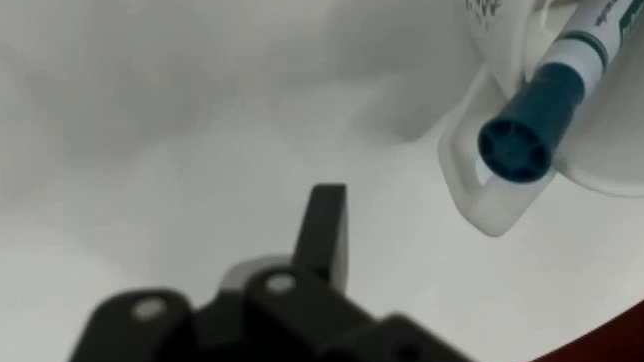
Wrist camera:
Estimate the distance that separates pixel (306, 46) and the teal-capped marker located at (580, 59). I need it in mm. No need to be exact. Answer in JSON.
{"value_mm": 110}
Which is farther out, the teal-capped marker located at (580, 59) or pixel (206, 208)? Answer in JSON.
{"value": "pixel (206, 208)"}
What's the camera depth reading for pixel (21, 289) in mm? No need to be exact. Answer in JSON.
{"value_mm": 299}
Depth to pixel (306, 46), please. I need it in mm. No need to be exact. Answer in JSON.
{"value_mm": 266}
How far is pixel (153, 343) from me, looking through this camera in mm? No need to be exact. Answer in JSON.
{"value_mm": 105}
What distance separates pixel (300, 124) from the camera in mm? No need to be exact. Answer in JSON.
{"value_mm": 280}
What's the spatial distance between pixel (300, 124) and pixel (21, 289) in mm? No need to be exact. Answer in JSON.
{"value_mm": 125}
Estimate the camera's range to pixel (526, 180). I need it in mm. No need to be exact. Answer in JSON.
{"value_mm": 168}
